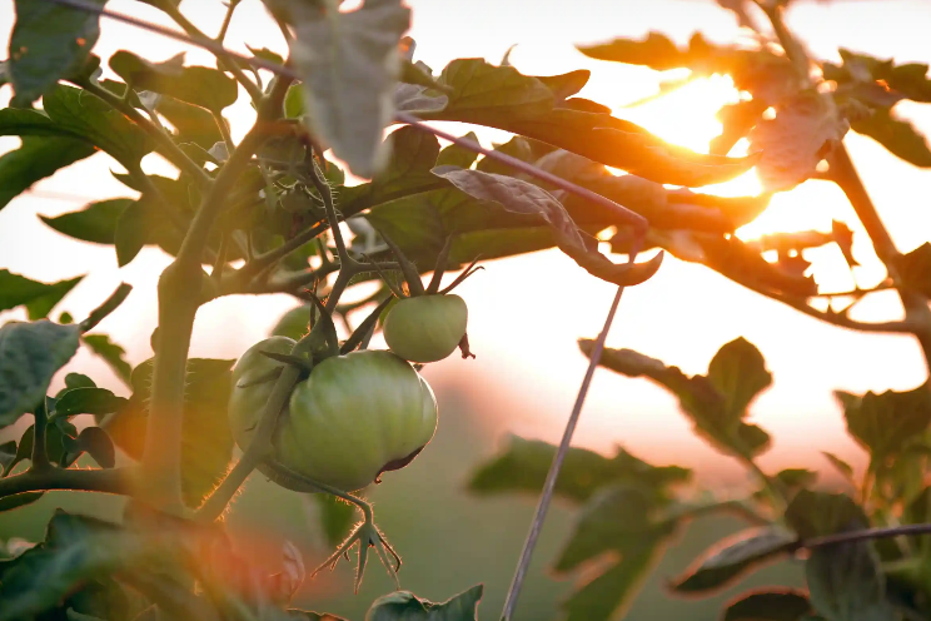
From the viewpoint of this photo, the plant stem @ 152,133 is 0.489 m away.
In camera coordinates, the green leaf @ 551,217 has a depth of 0.465 m.
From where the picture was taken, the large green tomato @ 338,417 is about 0.497 m away.
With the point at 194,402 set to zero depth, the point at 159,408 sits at -0.109 m.
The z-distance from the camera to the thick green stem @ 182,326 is 0.490 m.
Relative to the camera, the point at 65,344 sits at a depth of 0.438 m.
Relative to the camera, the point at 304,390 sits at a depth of 0.501 m.
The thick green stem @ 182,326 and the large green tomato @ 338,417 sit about 0.070 m from each other.
